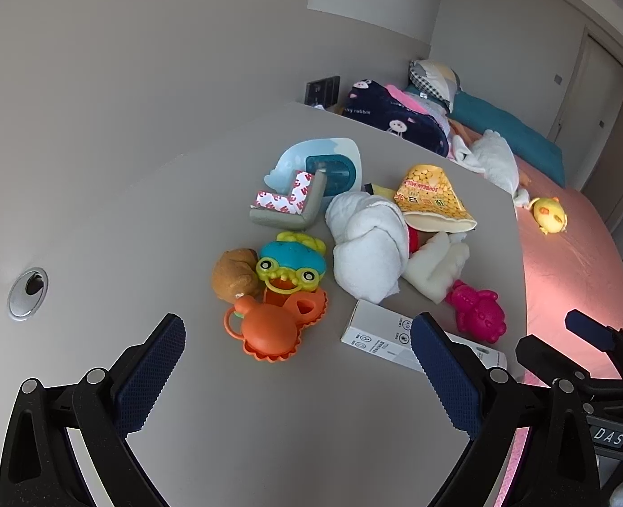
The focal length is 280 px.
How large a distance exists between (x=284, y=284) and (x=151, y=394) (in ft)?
0.454

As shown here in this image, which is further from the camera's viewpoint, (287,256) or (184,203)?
(184,203)

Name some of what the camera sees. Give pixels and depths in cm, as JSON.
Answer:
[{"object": "yellow soybean-milk bag", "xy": [432, 197], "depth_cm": 29.7}, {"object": "white towel", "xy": [365, 247], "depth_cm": 19.4}, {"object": "blue-and-white blister pack", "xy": [320, 165], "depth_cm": 28.0}, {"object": "pink toy", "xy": [478, 314], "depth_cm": 20.0}, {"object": "long white carton", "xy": [387, 342], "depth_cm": 18.3}, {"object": "grey table", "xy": [252, 431], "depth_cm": 15.1}]

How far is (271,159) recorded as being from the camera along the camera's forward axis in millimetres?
359

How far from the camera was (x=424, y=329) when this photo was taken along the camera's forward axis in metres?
0.100

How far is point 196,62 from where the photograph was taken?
0.899 ft

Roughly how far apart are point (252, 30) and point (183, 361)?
44.4 cm

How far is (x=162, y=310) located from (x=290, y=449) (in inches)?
5.59

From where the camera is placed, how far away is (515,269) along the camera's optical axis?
0.293 metres

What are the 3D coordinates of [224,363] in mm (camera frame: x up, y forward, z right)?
(-78, 179, -60)

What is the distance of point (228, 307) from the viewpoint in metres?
0.209

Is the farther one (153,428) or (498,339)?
(498,339)

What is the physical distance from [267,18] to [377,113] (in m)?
0.390

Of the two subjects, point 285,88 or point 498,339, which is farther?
point 285,88

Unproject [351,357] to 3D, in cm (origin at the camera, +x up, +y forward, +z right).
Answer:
(-7.8, 19.7, 3.0)

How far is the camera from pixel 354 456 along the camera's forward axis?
147mm

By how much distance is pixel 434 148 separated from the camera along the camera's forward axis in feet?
1.985

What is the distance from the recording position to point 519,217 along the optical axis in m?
0.909
